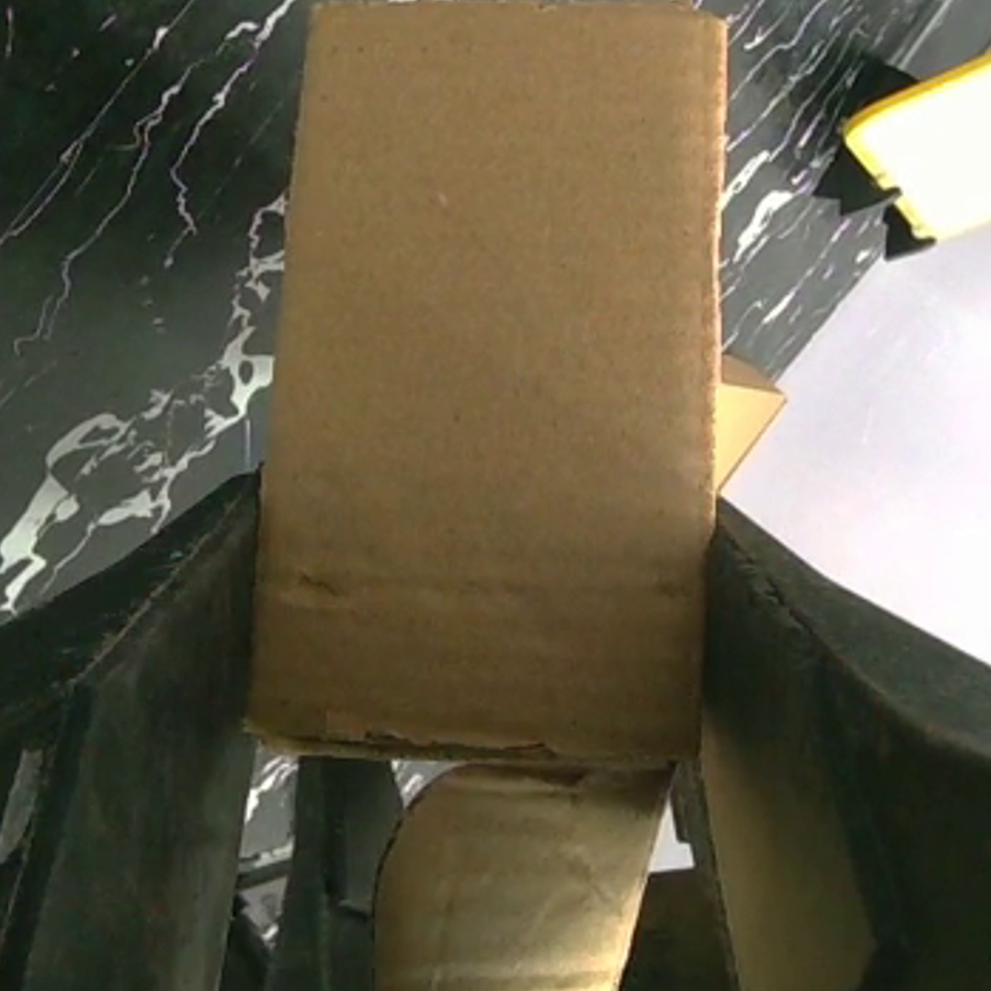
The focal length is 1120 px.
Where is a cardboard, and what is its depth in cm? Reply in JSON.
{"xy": [489, 526], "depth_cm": 12.7}
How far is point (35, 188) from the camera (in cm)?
22.2
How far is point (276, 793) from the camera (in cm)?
54.0
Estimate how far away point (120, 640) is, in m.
0.089
